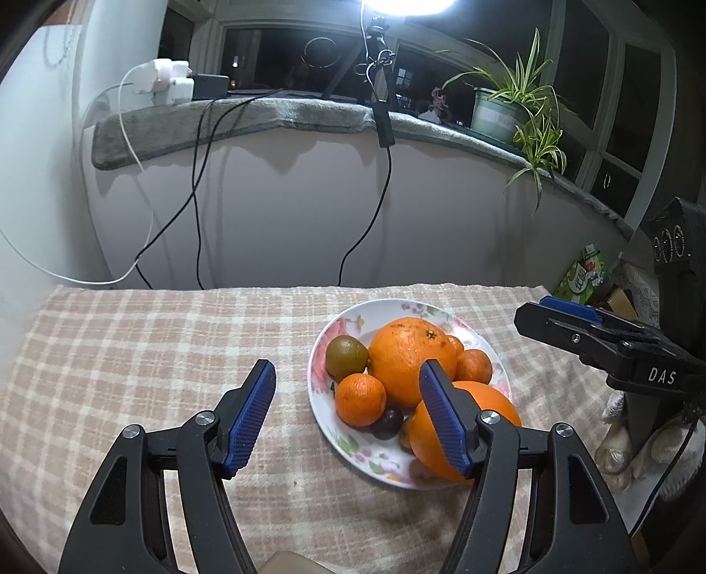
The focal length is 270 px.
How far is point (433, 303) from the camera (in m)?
0.327
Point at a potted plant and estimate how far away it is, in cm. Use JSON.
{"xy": [501, 110], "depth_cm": 37.4}
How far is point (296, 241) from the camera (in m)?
0.438
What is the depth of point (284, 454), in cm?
17.0
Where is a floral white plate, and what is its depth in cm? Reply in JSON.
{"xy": [383, 461], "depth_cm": 15.5}
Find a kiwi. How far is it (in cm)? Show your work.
Location: (347, 355)
Edge pixels: (325, 363), (366, 348)
Size in the image = sqrt((366 - 325)^2 + (363 - 348)^2) = 44 px
True size ≈ 3.2 cm
Depth = focal length * true size / size in the image = 270 * 3.2 / 44 = 19.6 cm
